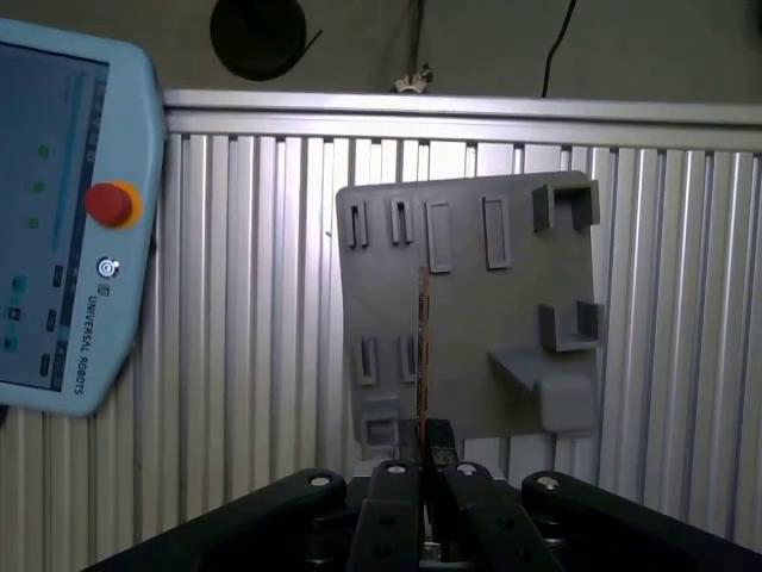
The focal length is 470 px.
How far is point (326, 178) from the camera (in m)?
0.391
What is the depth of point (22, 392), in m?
0.368
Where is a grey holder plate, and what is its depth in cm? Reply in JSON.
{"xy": [475, 322], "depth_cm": 38.8}
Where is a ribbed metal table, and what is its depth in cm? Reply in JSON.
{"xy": [250, 297], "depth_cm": 39.7}
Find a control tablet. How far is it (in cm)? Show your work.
Pixel: (48, 238)
Edge pixels: (82, 35), (82, 415)
Span in the image = 415 − 35 = 380 px
Actual span ≈ 29.3 cm
Distance from the camera = focal length × actual span / span in the image = 470 × 29.3 / 380 = 36.2 cm
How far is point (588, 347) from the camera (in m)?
0.353
